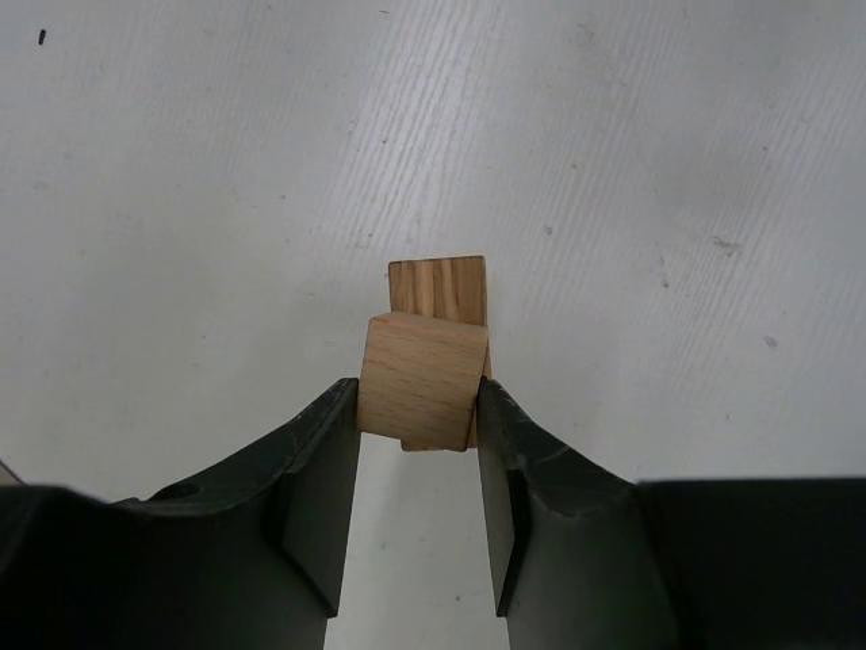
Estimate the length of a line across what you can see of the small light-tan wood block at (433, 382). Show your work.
Actual size ≈ 3.0 cm
Opposite edges: (361, 370), (477, 390)
Size in the image = √((477 - 361)² + (390 - 370)²) = 118 px
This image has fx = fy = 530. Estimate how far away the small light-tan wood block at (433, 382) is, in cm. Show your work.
Distance from the camera = focal length · actual size / size in the image = 530 · 3.0 / 118 = 13.5 cm
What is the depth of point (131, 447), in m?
0.28
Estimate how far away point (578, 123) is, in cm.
25.3
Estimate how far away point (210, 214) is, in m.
0.26
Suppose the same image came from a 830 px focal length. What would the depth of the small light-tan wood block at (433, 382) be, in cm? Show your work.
Distance from the camera = focal length · actual size / size in the image = 830 · 3.0 / 118 = 21.1 cm
